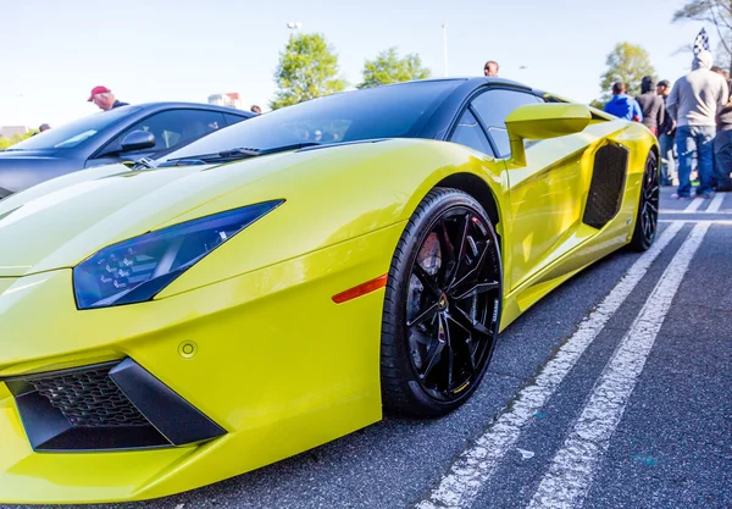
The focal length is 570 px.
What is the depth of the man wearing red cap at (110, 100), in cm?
528.9
